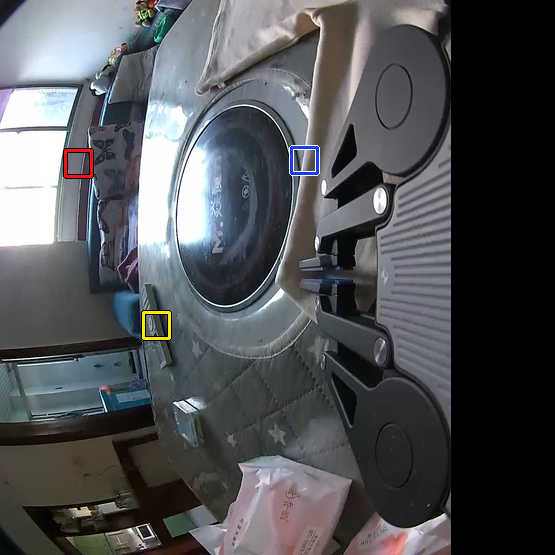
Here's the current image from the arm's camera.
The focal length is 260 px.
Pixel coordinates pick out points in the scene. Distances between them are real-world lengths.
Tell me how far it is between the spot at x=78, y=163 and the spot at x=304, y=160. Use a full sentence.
Between the spot at x=78, y=163 and the spot at x=304, y=160, the distance is 281.9 centimetres.

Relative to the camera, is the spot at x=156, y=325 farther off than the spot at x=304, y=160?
yes

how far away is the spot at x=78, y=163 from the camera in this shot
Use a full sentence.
The camera's distance to the spot at x=78, y=163 comes out to 209.1 centimetres.

